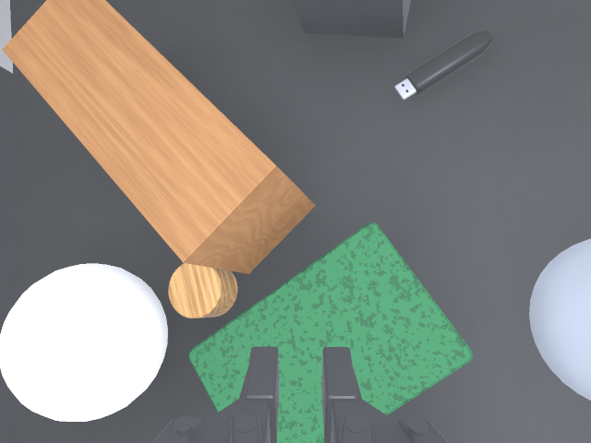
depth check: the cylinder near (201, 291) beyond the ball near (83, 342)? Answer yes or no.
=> yes
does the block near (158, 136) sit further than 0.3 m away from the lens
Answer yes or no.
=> no
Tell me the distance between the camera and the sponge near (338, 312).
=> The sponge near (338, 312) sits about 0.179 m away.
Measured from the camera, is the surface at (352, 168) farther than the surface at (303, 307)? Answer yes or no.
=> yes
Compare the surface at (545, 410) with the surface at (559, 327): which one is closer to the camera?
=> The surface at (559, 327) is the nearer one.
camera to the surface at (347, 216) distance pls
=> About 0.211 m.
